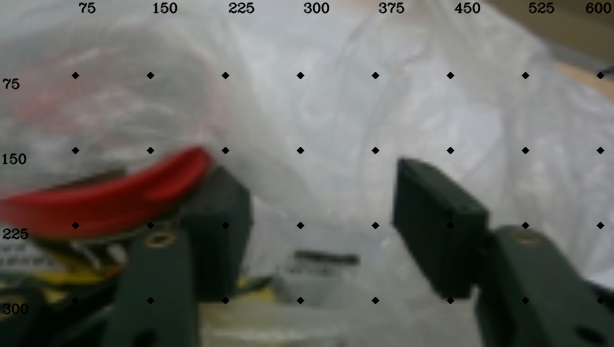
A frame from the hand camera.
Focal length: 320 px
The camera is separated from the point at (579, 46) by 1163 millimeters.
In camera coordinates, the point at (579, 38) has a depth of 1146 millimeters.
